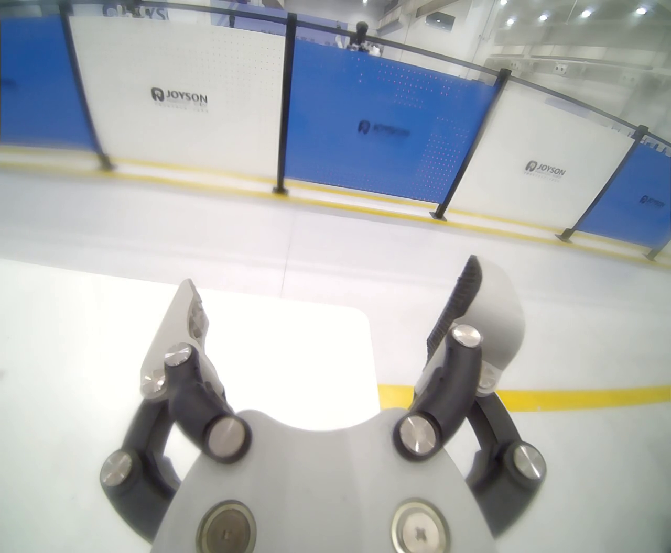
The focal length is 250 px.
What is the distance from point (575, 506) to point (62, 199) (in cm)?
315.7

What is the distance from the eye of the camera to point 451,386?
0.07 metres

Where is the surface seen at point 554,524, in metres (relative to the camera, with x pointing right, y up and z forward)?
(0.817, -0.927, 0.781)

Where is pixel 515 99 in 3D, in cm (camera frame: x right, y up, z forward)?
(141.6, 129.6, 180.2)

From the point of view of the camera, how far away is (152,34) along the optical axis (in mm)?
1415

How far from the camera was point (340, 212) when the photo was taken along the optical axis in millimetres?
2054

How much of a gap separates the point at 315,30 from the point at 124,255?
1.79 metres

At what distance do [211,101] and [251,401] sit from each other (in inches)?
81.67

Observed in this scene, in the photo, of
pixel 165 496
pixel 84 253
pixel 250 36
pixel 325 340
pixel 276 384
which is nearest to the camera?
pixel 165 496

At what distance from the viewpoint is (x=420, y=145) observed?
200.1 cm

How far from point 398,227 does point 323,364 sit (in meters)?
1.83

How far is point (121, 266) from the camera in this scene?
1.30m

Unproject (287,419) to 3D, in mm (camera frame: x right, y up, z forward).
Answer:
(-57, -203, 334)

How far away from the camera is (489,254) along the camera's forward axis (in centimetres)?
204.7

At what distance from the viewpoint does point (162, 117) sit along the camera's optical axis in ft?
5.79

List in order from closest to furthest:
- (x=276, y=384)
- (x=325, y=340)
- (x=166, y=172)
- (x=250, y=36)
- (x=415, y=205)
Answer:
(x=276, y=384), (x=325, y=340), (x=250, y=36), (x=166, y=172), (x=415, y=205)

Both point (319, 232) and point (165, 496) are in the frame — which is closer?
point (165, 496)

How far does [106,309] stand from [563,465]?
5.324 feet

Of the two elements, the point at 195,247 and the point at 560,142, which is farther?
the point at 560,142

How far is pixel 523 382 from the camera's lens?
3.930 ft

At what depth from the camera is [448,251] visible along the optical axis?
6.428 feet

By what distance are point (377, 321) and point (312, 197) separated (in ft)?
4.16

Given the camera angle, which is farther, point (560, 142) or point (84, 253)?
point (560, 142)
